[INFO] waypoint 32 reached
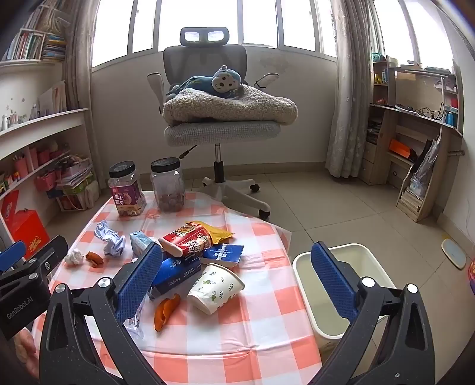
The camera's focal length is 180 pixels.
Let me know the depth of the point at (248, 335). The camera is separated from the point at (248, 335) by 23.1 centimetres.
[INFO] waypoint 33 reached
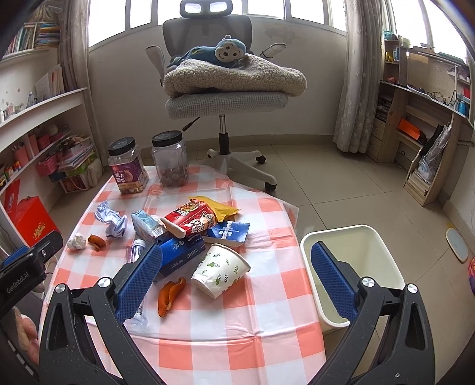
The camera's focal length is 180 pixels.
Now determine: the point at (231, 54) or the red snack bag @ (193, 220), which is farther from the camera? Of the point at (231, 54) and the red snack bag @ (193, 220), the one with the larger depth is the point at (231, 54).
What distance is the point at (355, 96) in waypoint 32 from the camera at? The distance from the camera to the point at (355, 96) in waypoint 32 is 103.0 centimetres.
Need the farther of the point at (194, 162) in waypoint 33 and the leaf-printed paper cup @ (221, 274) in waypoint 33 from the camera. Comparing the point at (194, 162) in waypoint 33 with the leaf-printed paper cup @ (221, 274) in waypoint 33, the object at greater depth is the point at (194, 162) in waypoint 33.
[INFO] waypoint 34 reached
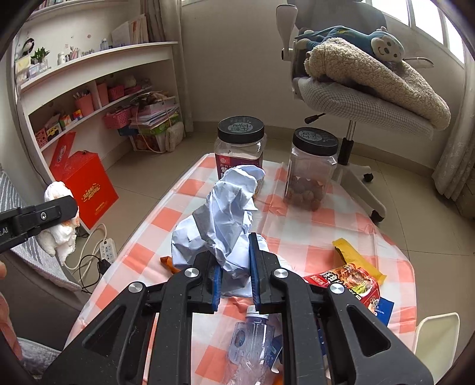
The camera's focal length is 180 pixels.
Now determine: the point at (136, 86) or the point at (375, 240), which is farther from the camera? Of the point at (136, 86) and the point at (375, 240), the one sitting further away is the point at (136, 86).
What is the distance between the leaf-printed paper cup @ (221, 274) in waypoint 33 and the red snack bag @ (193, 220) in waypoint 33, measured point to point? Going straight from the leaf-printed paper cup @ (221, 274) in waypoint 33 to the red snack bag @ (193, 220) in waypoint 33 covers 10.9 centimetres.
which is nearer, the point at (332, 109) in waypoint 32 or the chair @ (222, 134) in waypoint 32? Between the point at (332, 109) in waypoint 32 and the chair @ (222, 134) in waypoint 32, the one that comes first in depth is the chair @ (222, 134) in waypoint 32.
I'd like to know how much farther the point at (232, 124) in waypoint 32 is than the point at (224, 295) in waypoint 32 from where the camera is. Along the optical axis, the point at (232, 124) in waypoint 32 is offset behind the point at (224, 295) in waypoint 32 by 36.2 centimetres.
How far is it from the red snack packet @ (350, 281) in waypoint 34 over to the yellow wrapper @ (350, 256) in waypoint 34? The distance from the red snack packet @ (350, 281) in waypoint 34 to the yellow wrapper @ (350, 256) in waypoint 34 is 8.5 centimetres.
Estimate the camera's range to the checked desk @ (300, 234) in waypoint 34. The camera depth at the checked desk @ (300, 234) in waypoint 34 is 34.0 centimetres.
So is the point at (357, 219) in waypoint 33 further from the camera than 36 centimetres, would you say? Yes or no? yes
